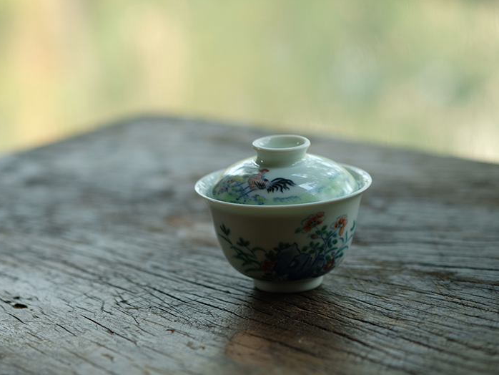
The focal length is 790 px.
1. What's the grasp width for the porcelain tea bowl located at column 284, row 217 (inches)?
About 3 in
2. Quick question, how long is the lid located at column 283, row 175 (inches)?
About 3 in
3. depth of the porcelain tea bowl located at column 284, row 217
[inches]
About 16 in
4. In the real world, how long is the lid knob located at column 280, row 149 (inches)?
About 1 in
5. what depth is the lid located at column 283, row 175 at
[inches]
About 16 in
